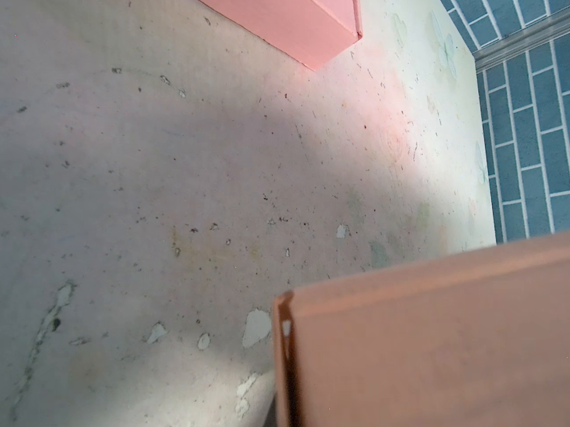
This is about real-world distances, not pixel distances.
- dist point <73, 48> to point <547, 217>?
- Somewhere around 78.8 cm.
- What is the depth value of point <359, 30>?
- I'd estimate 20.8 cm.
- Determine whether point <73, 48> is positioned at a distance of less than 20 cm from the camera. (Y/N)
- Y.
